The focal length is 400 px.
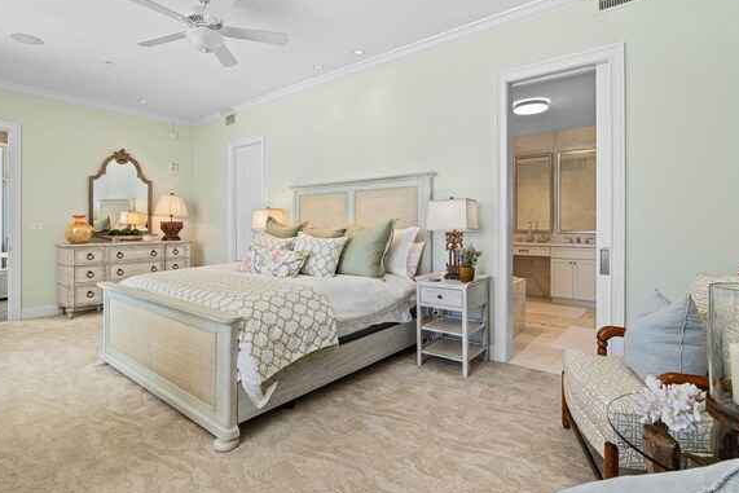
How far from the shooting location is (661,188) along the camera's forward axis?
9.00ft

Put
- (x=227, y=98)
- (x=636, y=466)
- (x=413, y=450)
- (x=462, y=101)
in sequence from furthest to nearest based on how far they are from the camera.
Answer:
(x=227, y=98)
(x=462, y=101)
(x=413, y=450)
(x=636, y=466)

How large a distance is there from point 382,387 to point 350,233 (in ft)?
4.61

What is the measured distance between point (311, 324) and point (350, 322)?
451mm

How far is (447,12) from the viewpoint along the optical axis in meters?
3.20

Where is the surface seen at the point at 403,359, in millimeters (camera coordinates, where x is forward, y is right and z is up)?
(3422, 282, -960)

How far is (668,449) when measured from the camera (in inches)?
45.3

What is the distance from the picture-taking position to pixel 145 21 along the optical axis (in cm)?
317

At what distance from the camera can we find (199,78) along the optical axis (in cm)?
444

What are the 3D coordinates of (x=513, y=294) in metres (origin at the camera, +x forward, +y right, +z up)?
(3.82, 1.36, -0.45)

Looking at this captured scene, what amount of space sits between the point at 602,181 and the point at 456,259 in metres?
1.20

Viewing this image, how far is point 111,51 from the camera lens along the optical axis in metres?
3.70

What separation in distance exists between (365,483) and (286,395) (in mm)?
771

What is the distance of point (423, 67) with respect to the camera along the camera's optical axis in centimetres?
376

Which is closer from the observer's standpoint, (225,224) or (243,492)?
(243,492)

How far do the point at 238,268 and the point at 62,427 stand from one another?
1688 mm

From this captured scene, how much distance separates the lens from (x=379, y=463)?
193cm

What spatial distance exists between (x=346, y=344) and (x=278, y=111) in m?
3.43

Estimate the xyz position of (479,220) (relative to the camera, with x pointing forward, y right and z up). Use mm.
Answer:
(3470, 951, 228)

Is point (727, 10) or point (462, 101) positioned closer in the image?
point (727, 10)

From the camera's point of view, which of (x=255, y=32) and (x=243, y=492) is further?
(x=255, y=32)

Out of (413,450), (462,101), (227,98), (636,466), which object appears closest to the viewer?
(636,466)

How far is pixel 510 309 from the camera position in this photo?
11.3 feet
